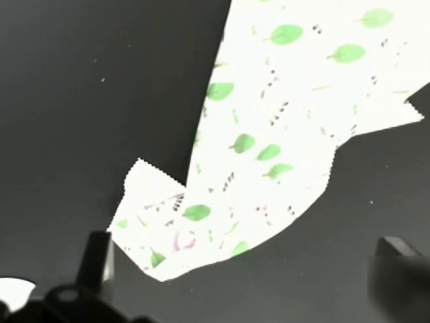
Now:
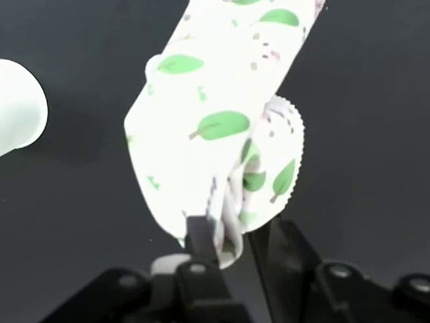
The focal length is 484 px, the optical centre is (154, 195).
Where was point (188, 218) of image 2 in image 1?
moved
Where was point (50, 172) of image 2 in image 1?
out of view
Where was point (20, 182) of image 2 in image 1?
out of view
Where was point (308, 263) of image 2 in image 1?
on the gripper
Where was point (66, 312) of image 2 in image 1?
on the gripper
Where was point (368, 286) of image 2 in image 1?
on the gripper
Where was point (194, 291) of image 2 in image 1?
on the gripper
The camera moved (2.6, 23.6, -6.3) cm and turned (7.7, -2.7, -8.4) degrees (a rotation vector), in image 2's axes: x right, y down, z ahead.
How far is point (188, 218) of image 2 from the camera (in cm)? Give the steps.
In image 1: it moved, so can't triangulate
Estimated depth ≈ 16.2 cm
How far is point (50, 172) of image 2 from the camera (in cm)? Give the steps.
In image 1: out of view, so can't triangulate
Estimated depth ≈ 51.3 cm
